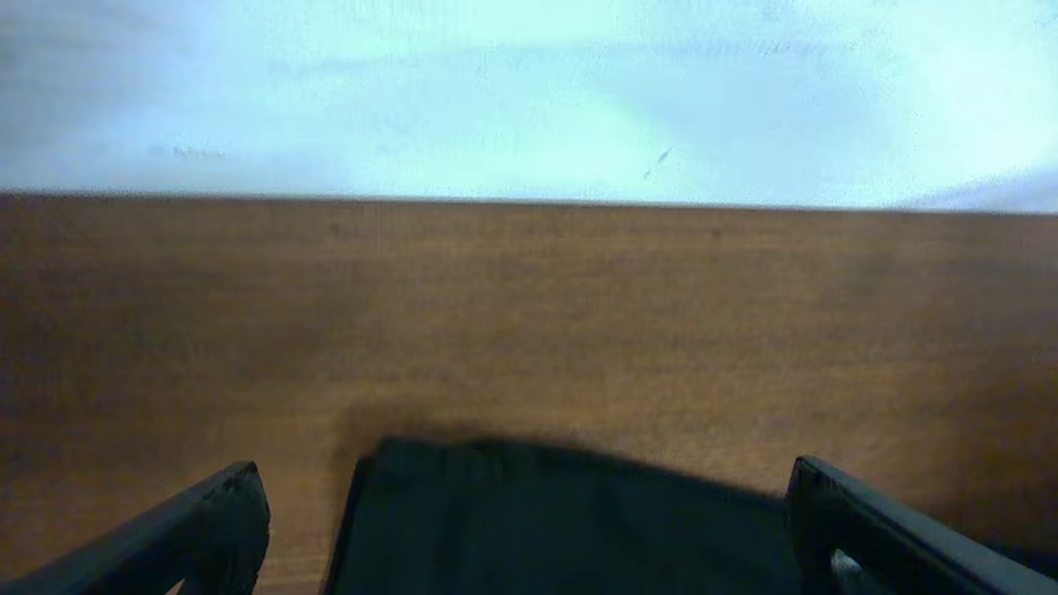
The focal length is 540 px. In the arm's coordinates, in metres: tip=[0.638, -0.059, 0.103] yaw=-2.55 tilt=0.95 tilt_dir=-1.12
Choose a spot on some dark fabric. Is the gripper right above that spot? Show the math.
Dark fabric: at (490, 518)
Spot straight below the gripper: (470, 531)
Error right in the picture ≈ 0.008 m
Error up in the picture ≈ 0.004 m
Picture right, in the arm's axes = (cos(yaw), sin(yaw)) = (cos(-2.55), sin(-2.55)) = (-0.830, -0.558)
Picture up, in the arm's axes = (-sin(yaw), cos(yaw)) = (0.558, -0.830)
Move = error right × picture right + error up × picture up = 0.008 × (-0.830, -0.558) + 0.004 × (0.558, -0.830) = (-0.004, -0.008) m
Target = tip + move = (0.638, -0.059) + (-0.004, -0.008) = (0.634, -0.067) m
Distance to move = √((-0.004)² + (-0.008)²) = 0.009 m
Lined up (within 0.02 m)? 0.009 < 0.02, so yes
